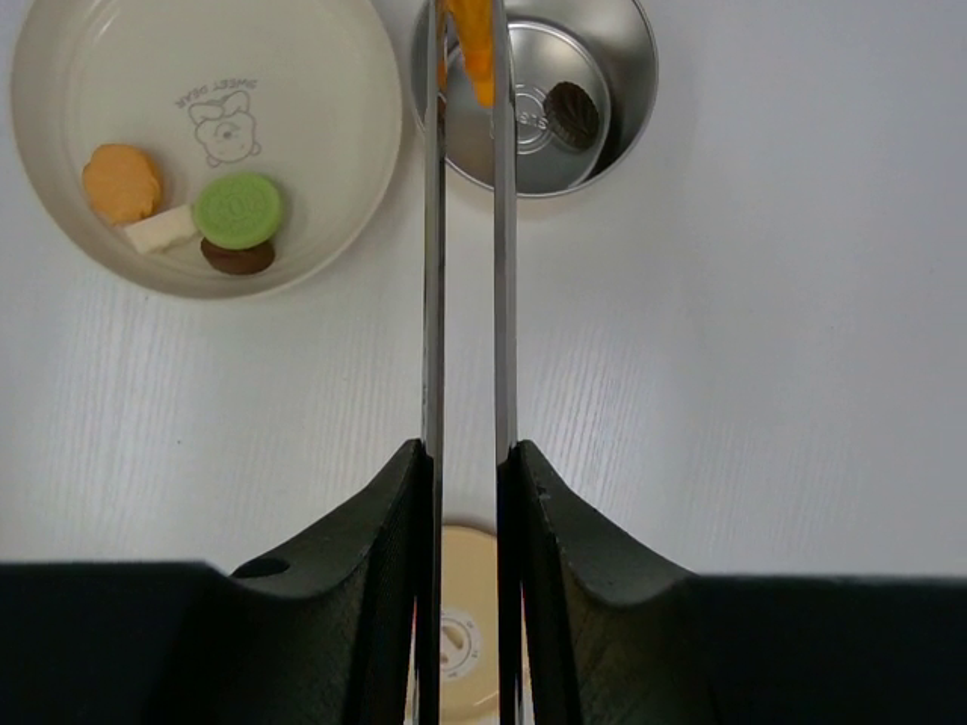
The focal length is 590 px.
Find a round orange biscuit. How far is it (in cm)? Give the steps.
Pixel: (123, 177)
Edge pixels: (110, 144), (136, 221)
Span in pixels = sqrt((136 - 110)^2 + (221 - 144)^2) = 81 px
True span ≈ 4.1 cm
Depth = focal length * true span / span in pixels = 590 * 4.1 / 81 = 29.9 cm
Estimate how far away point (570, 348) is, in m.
0.34
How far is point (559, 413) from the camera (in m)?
0.34
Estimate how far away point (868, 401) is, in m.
0.35
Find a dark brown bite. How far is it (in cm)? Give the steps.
Pixel: (247, 263)
Edge pixels: (205, 257), (273, 258)
Span in pixels = sqrt((273 - 205)^2 + (258 - 257)^2) = 68 px
True span ≈ 3.4 cm
Depth = focal length * true span / span in pixels = 590 * 3.4 / 68 = 29.5 cm
